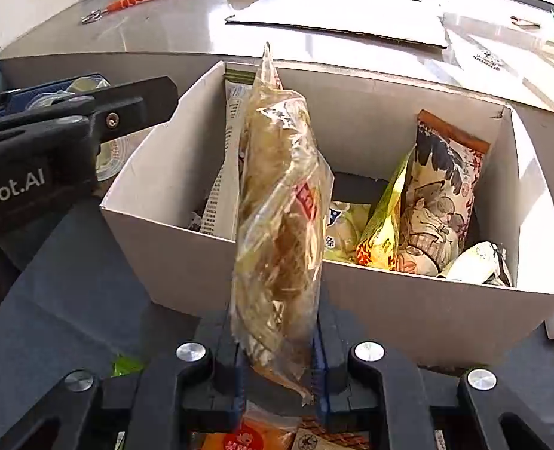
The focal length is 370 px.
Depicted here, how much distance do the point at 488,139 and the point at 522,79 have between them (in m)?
0.107

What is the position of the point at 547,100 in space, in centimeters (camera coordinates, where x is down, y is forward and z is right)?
(-12.2, 29.3, 28.4)

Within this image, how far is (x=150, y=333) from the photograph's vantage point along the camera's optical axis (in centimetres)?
27.9

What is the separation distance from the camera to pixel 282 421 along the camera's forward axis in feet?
0.741

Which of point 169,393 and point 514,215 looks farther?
point 514,215

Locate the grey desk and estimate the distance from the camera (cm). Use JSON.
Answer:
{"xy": [56, 312], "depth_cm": 28.6}

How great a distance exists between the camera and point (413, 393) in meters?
0.065

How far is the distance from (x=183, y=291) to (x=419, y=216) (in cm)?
19.2

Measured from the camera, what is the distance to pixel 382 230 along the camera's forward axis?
24.4 cm

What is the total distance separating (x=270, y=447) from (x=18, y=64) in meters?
0.593

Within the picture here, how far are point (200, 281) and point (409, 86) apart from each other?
0.240 metres

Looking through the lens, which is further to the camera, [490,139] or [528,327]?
[490,139]

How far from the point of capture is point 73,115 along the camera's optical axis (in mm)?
90

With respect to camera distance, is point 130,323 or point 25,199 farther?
point 130,323

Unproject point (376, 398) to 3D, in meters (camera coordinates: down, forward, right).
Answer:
(0.037, 0.069, 0.021)

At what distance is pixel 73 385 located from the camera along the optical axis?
0.213 ft

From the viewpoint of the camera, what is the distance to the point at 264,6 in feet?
1.460

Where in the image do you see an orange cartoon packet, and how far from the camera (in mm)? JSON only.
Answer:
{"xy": [444, 193], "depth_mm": 278}

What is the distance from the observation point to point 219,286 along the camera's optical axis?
232 millimetres
